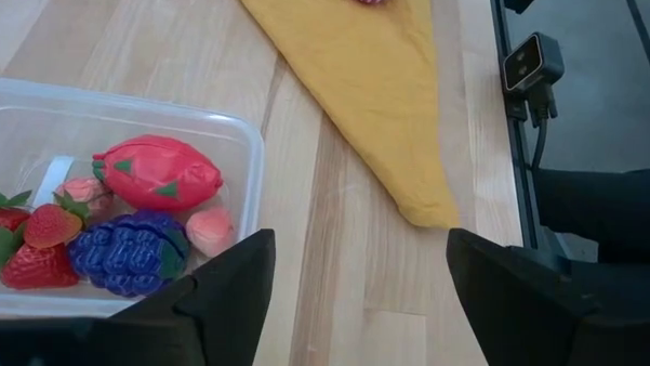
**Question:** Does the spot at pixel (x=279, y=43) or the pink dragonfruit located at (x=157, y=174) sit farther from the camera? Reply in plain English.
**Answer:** The spot at pixel (x=279, y=43), by depth.

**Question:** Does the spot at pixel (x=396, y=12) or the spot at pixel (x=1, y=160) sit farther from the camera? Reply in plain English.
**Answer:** The spot at pixel (x=396, y=12), by depth.

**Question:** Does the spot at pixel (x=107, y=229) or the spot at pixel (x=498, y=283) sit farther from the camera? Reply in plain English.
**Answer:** The spot at pixel (x=107, y=229), by depth.

